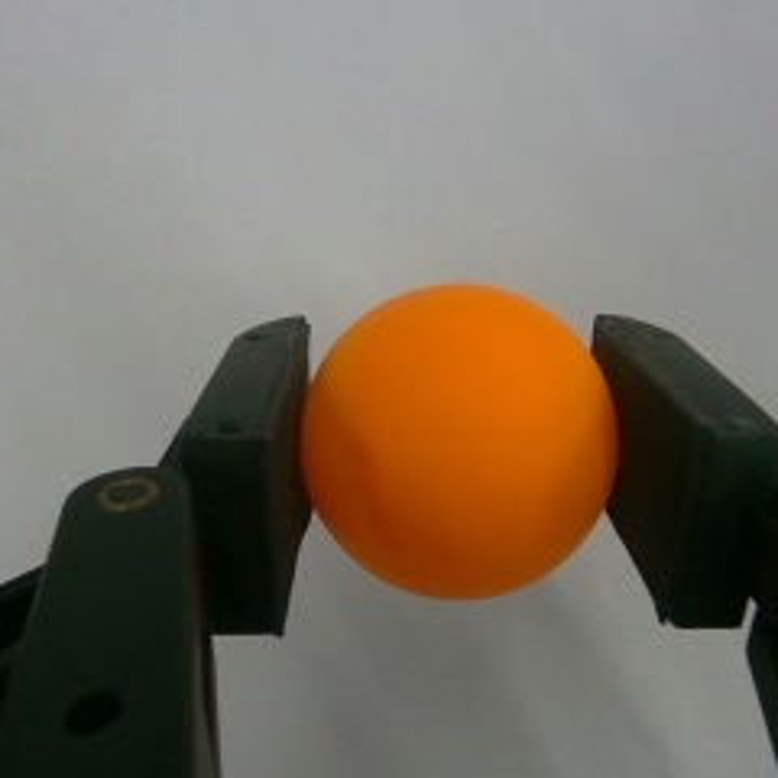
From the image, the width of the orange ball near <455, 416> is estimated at 1.6 inches.
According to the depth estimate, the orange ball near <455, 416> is 3.3 inches from the camera.
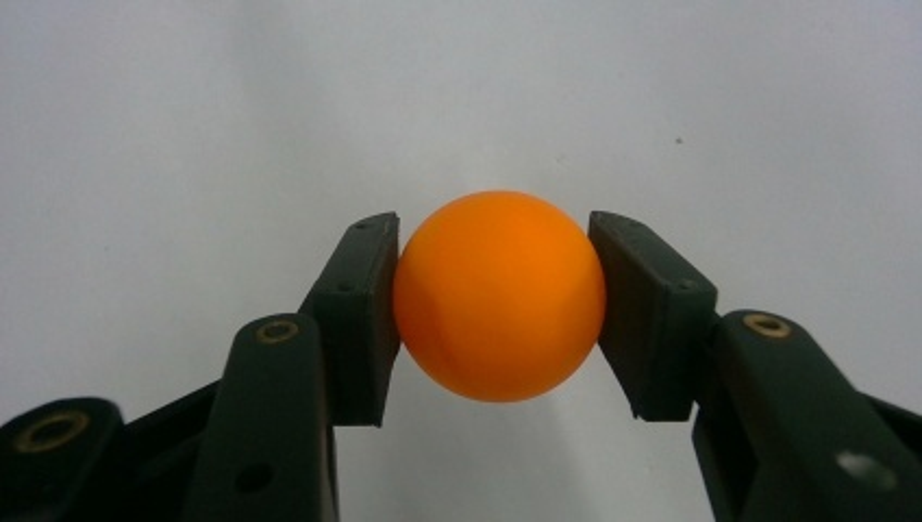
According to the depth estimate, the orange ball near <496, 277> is 3.3 inches from the camera.
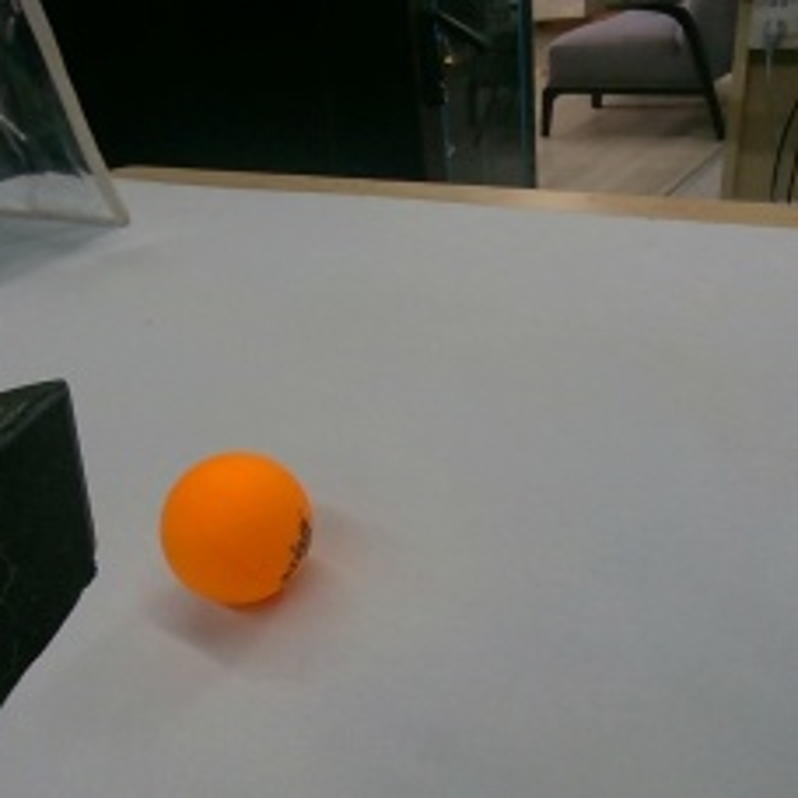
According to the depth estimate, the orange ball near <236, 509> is 7.5 inches from the camera.
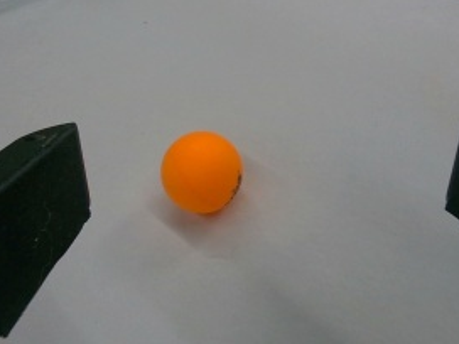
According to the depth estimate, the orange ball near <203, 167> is 6.6 inches from the camera.
